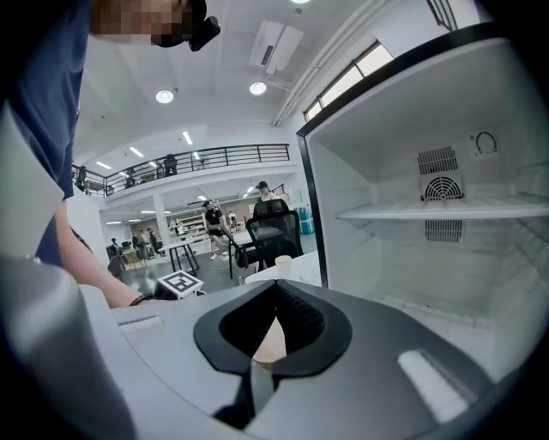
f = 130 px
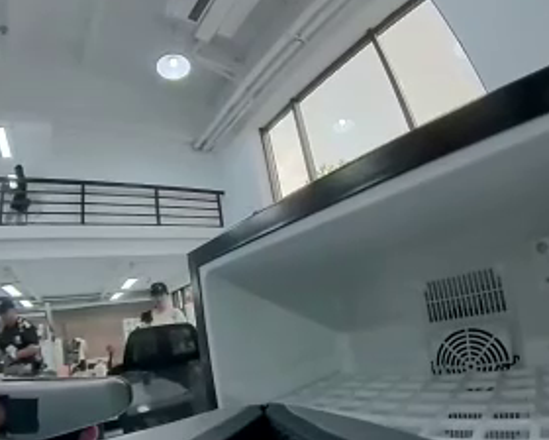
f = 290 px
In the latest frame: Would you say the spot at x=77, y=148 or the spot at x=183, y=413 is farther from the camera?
The spot at x=77, y=148 lies farther out.
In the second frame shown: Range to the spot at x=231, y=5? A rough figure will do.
It's 132 inches away.
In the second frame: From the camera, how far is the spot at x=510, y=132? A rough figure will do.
Roughly 4 inches from the viewpoint.
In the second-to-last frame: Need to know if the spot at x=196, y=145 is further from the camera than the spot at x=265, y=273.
yes
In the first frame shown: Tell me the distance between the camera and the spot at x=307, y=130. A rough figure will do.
The camera is 8 inches from the spot at x=307, y=130.
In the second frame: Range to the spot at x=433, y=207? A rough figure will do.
7 inches.
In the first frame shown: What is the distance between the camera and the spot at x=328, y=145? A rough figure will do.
The depth is 9 inches.
